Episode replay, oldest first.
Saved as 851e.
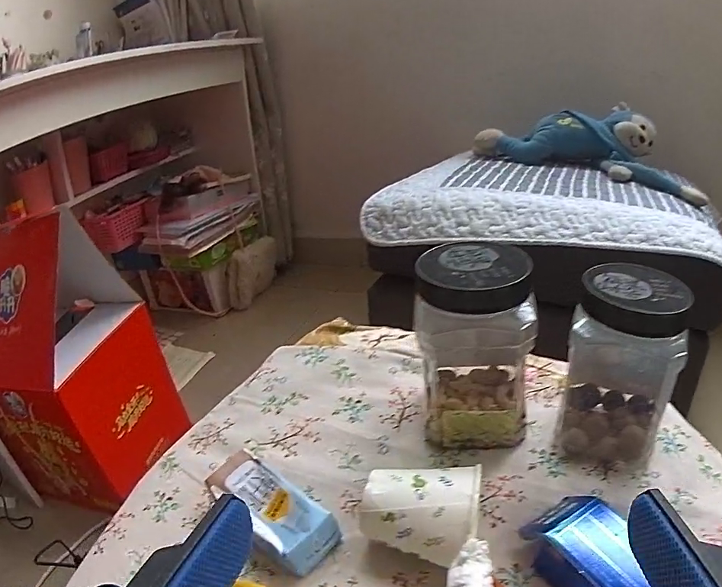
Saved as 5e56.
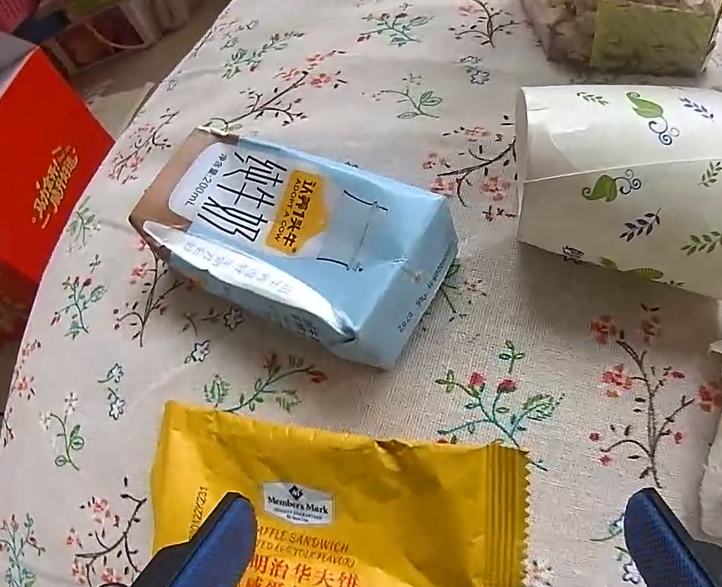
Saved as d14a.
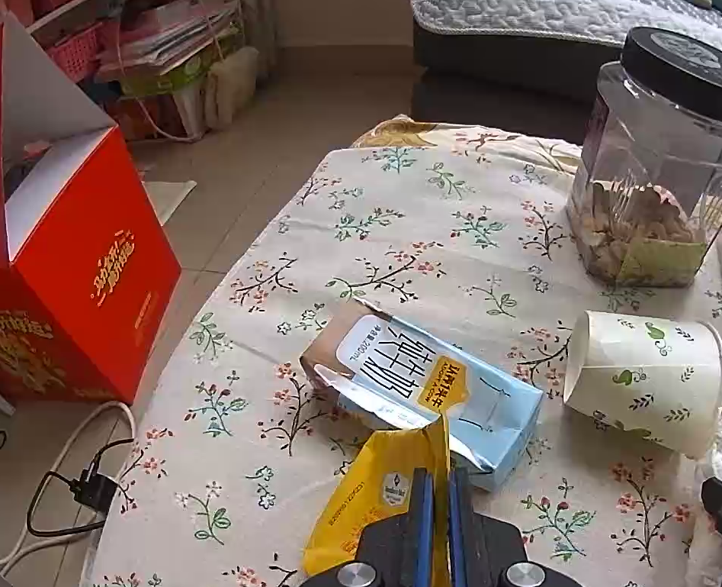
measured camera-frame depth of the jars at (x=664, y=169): 22.2 cm
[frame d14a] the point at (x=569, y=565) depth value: 18.1 cm
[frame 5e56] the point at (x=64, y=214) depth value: 50.1 cm
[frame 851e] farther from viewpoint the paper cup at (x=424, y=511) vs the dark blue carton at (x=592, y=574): The paper cup
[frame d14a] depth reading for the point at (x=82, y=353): 49.4 cm
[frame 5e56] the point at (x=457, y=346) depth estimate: 14.9 cm
